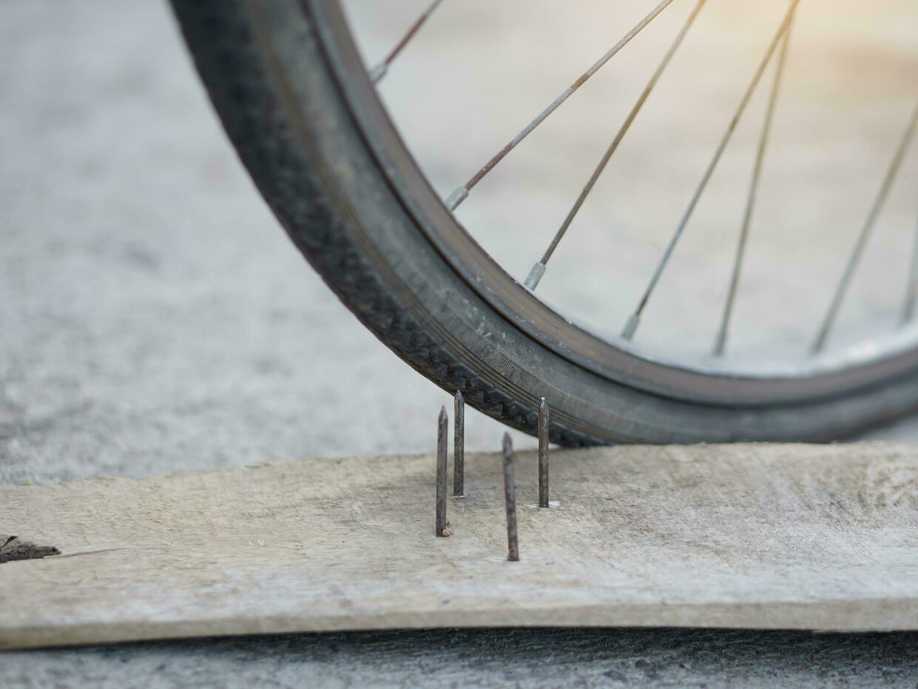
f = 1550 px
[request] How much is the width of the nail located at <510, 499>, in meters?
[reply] That'd be about 0.004 m.
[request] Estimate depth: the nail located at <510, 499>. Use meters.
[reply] Roughly 0.570 m from the viewpoint.
